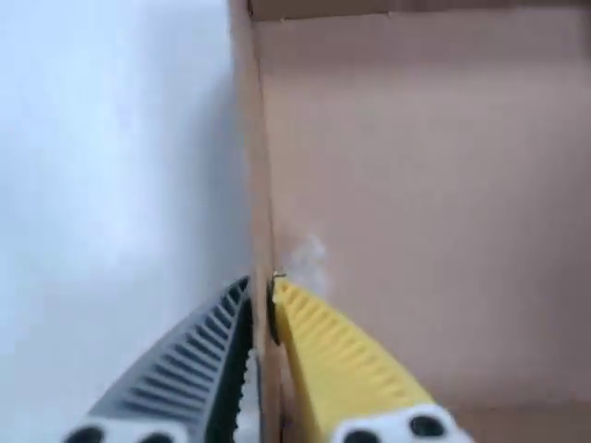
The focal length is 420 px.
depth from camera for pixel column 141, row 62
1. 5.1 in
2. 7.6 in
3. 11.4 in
2. 7.6 in
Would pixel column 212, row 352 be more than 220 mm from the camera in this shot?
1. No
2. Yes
1. No
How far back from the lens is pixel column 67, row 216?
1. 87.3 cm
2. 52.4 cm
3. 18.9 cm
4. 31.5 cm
3. 18.9 cm
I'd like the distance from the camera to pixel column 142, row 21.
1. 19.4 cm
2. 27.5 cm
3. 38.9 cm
1. 19.4 cm
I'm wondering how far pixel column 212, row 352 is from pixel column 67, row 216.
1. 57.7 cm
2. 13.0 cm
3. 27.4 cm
2. 13.0 cm
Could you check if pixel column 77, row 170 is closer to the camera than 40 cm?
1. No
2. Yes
2. Yes
